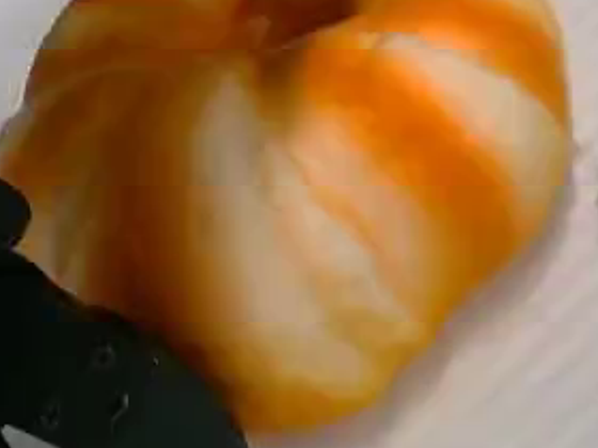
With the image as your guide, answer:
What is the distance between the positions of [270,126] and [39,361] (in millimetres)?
49

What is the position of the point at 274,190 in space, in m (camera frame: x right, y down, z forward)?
(-0.004, -0.005, 0.122)

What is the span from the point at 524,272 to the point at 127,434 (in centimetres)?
8.0

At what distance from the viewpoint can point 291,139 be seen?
4.88 inches

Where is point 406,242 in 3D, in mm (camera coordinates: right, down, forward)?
(15, 2, 128)

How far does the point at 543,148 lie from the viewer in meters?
0.135

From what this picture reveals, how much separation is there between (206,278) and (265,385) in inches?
0.69

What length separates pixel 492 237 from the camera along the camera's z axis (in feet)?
0.444

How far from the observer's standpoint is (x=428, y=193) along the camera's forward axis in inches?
5.07

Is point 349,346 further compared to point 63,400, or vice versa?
point 349,346

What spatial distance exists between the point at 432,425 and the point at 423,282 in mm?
32

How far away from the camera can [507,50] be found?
5.26 inches

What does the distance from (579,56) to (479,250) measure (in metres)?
0.056

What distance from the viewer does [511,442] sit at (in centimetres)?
14.5

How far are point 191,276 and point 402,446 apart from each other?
0.053 meters

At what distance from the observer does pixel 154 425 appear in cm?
10.8

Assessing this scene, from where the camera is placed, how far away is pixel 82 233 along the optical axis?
12.7cm

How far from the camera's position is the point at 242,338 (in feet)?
0.396

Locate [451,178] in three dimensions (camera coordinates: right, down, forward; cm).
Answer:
(2.2, -0.7, 12.9)
